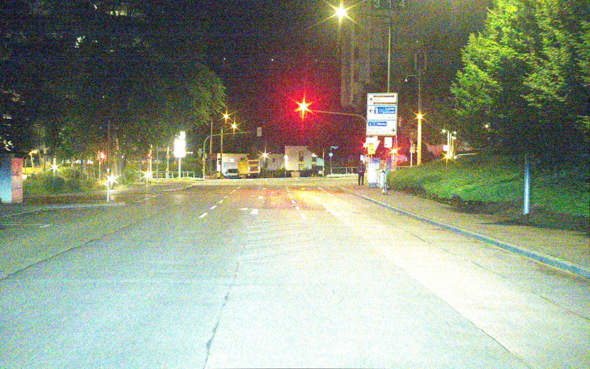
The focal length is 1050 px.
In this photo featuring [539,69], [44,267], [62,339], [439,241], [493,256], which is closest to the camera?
[62,339]

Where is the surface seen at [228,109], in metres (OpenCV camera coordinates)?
(-3.93, -4.32, 63.89)

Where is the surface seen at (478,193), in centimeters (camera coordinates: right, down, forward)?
(698, 48, 3964)

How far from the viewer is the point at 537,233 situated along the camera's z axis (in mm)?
22906

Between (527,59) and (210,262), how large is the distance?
1380cm

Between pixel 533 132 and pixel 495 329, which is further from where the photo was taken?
pixel 533 132

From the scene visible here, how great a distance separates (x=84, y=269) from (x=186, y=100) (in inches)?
1792

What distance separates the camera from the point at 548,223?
2675 cm

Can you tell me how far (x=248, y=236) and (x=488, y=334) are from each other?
12455mm

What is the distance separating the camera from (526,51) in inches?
1067

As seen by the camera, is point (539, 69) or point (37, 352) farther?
point (539, 69)

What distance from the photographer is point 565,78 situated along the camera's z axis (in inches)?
962

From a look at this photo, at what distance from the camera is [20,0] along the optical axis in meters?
35.8

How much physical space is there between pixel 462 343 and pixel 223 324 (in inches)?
91.4

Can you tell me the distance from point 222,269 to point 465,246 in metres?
7.19

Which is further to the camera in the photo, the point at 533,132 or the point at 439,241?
the point at 533,132

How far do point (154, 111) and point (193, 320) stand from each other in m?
53.0

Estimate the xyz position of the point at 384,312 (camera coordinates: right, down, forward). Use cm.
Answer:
(94, 135, 1086)

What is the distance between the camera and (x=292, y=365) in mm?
7985

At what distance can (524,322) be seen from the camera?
10.4 metres

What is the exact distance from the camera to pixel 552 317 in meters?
10.9

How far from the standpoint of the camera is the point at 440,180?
175 feet

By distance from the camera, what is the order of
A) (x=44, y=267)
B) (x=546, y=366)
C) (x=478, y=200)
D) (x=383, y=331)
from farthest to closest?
(x=478, y=200) > (x=44, y=267) > (x=383, y=331) > (x=546, y=366)
